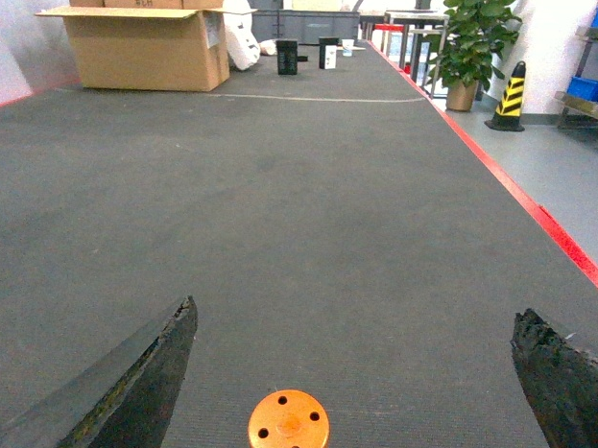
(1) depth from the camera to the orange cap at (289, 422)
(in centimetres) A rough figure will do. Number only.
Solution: 22
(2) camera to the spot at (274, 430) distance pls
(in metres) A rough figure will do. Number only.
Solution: 0.21
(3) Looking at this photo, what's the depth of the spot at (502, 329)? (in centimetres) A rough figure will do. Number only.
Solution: 39
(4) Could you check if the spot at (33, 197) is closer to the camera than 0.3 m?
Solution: no
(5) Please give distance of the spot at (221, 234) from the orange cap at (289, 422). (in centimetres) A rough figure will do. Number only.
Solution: 35
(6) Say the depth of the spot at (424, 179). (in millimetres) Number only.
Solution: 729
